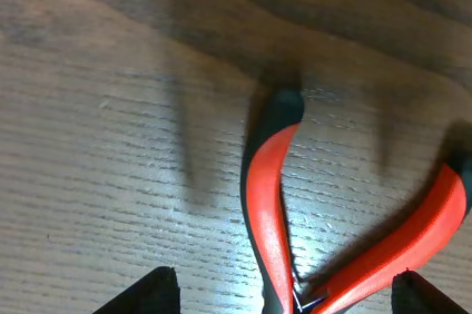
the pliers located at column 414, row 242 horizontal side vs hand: Right.
